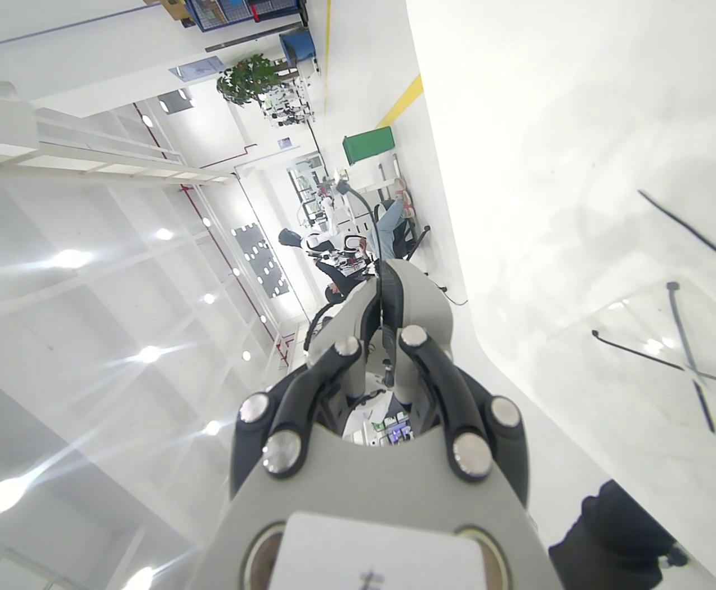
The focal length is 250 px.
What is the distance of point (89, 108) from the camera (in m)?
3.89

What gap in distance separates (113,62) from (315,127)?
3281mm

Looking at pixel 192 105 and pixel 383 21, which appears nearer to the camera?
pixel 383 21

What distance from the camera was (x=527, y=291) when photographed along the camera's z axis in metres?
0.28

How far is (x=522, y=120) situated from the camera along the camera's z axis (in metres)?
0.22

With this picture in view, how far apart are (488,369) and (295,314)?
18.455 ft

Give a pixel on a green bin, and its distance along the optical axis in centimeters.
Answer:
[370,146], 234.4 centimeters

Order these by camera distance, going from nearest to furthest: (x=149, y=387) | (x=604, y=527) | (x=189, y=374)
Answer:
(x=604, y=527) < (x=149, y=387) < (x=189, y=374)

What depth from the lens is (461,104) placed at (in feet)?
0.95

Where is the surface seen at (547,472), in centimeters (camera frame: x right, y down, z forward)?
(116.7, 136.6, 173.6)

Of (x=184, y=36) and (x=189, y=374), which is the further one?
(x=189, y=374)

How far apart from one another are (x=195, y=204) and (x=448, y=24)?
7363 mm

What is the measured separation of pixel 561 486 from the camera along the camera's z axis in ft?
5.30

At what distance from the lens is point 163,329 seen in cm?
418.8

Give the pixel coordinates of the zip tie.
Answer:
[377,237]

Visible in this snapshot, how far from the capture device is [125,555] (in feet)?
10.63

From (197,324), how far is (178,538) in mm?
3163

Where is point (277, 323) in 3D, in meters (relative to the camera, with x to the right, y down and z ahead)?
(-2.753, 1.295, 6.736)

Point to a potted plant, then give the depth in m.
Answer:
(251, 79), 4.213 m

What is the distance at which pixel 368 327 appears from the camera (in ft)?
0.35
